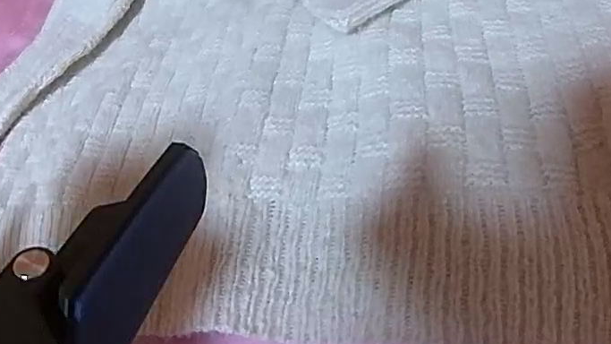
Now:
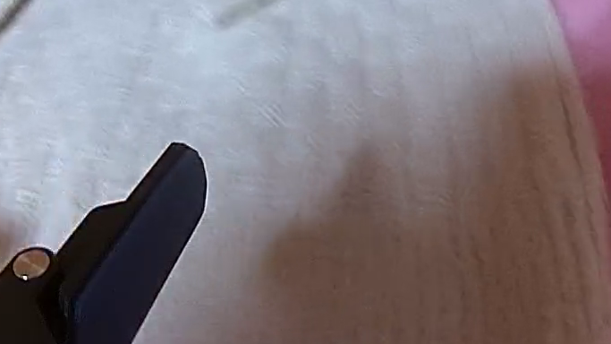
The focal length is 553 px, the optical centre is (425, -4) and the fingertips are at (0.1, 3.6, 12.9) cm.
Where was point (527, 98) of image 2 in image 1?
out of view
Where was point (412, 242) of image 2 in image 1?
[546, 211]
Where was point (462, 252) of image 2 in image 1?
[588, 218]
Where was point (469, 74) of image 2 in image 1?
[581, 71]
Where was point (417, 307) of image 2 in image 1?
[554, 264]
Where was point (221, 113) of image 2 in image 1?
[365, 111]
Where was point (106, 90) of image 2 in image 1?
[241, 94]
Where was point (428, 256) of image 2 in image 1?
[560, 223]
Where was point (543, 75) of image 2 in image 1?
out of view
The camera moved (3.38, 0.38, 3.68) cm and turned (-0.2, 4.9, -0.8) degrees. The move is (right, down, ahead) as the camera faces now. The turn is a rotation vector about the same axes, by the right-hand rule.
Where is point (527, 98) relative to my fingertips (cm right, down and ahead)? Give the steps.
Same point in image 1: out of view, so can't triangulate
Estimated depth ~ 21.6 cm
Right of the camera ~ 4.1 cm
Down from the camera ~ 4.1 cm
Offset = (right, down, depth) - fingertips = (4.1, 4.1, 21.6) - (0.1, 3.6, 12.9) = (4.0, 0.5, 8.7) cm
Between the fingers? no
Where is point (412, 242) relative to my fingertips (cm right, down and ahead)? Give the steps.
Same point in image 1: (546, 211)
Lens distortion: too large to triangulate
Estimated depth ~ 17.2 cm
Right of the camera ~ -0.4 cm
Down from the camera ~ 8.2 cm
Offset = (right, down, depth) - fingertips = (-0.4, 8.2, 17.2) - (0.1, 3.6, 12.9) = (-0.5, 4.6, 4.3) cm
Between the fingers? no
